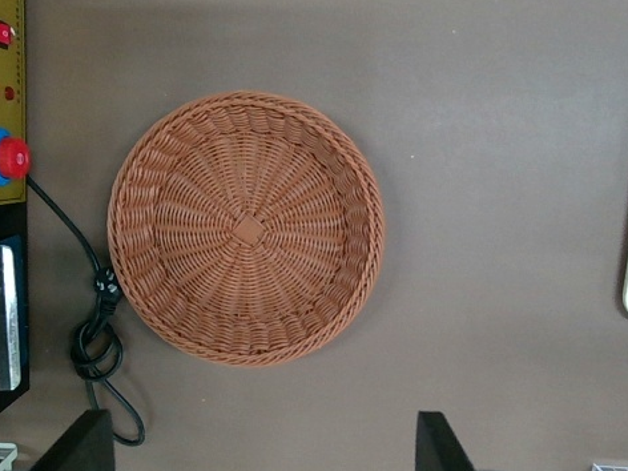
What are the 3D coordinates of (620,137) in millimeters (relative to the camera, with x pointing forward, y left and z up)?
(592, -348, 111)

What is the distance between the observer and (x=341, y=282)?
580mm

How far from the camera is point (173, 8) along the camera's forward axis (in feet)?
1.867

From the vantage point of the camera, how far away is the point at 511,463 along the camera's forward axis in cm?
64.1

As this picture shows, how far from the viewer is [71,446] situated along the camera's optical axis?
122 mm

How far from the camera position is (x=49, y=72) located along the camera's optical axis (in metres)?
0.575

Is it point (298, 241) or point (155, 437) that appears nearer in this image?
point (298, 241)

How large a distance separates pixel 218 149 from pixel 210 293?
16.4 cm

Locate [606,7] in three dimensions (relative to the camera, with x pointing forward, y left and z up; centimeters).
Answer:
(57.4, -31.9, 24.9)

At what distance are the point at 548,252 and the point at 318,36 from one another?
362mm

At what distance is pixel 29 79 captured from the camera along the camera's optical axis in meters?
0.576

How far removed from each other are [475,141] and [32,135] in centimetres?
50.3

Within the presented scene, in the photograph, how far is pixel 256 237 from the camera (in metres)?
0.584

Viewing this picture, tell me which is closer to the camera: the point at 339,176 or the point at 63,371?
the point at 339,176

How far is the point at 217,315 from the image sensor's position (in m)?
0.594

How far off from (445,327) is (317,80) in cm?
32.5

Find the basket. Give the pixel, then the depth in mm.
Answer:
(246, 228), 583 mm
